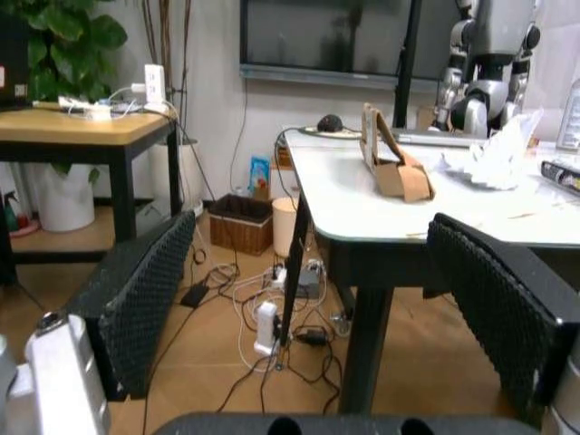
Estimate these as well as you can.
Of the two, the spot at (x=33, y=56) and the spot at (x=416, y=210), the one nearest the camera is the spot at (x=416, y=210).
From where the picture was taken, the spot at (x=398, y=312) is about 5.4 ft away.
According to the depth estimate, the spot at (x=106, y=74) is 7.4 ft from the camera.
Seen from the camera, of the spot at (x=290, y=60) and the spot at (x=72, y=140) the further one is the spot at (x=290, y=60).
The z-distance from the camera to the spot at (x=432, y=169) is 1.8 ft.
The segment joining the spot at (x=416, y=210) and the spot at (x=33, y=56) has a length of 7.6 ft.
